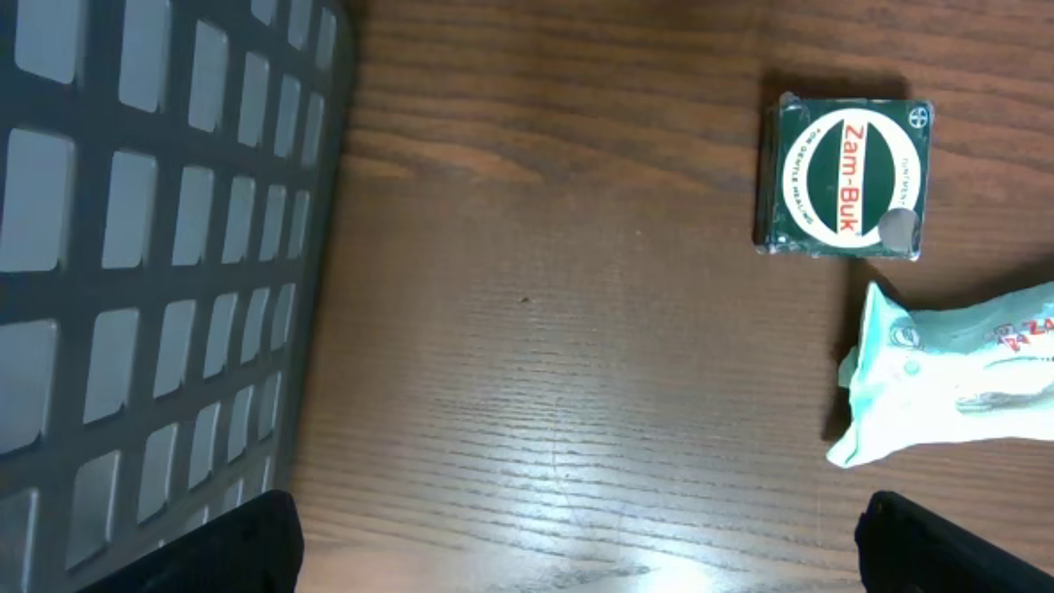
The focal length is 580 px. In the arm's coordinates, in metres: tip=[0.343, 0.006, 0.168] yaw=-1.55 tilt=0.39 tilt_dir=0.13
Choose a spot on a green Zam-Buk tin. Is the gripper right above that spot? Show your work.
Green Zam-Buk tin: at (844, 154)
Spot straight below the gripper: (589, 367)
Gap right in the picture ≈ 0.103 m
Gap up in the picture ≈ 0.093 m
Picture right, in the arm's axes = (cos(yaw), sin(yaw)) = (cos(-1.55), sin(-1.55)) = (0.021, -1.000)
Picture up, in the arm's axes = (-sin(yaw), cos(yaw)) = (1.000, 0.021)
Move = gap right × picture right + gap up × picture up = 0.103 × (0.021, -1.000) + 0.093 × (1.000, 0.021) = (0.095, -0.101) m
New position = tip + move = (0.343, 0.006) + (0.095, -0.101) = (0.438, -0.095) m
Distance to move = √(0.095² + (-0.101)²) = 0.139 m
Lined up (within 0.02 m)? 0.139 ≥ 0.02, so no
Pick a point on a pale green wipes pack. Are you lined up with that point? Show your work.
Pale green wipes pack: at (1010, 365)
Spot straight below the gripper: (589, 367)
Gap right in the picture ≈ 0.166 m
Gap up in the picture ≈ 0.009 m
Picture right, in the arm's axes = (cos(yaw), sin(yaw)) = (cos(-1.55), sin(-1.55)) = (0.021, -1.000)
Picture up, in the arm's axes = (-sin(yaw), cos(yaw)) = (1.000, 0.021)
Move = gap right × picture right + gap up × picture up = 0.166 × (0.021, -1.000) + 0.009 × (1.000, 0.021) = (0.012, -0.166) m
New position = tip + move = (0.343, 0.006) + (0.012, -0.166) = (0.355, -0.160) m
Distance to move = √(0.012² + (-0.166)²) = 0.166 m
Lined up (within 0.02 m)? 0.166 ≥ 0.02, so no
